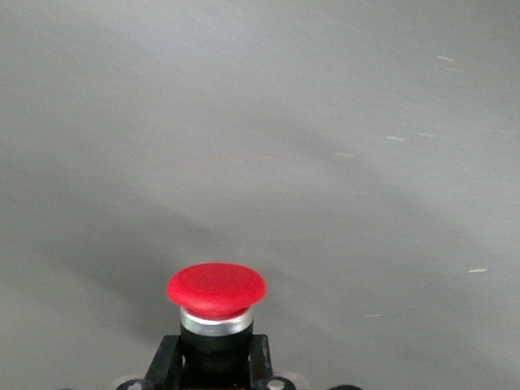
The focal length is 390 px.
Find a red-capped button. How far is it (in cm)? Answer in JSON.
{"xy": [215, 291], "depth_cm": 13.5}
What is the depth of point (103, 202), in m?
0.210
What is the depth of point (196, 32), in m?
0.181
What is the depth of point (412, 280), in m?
0.208
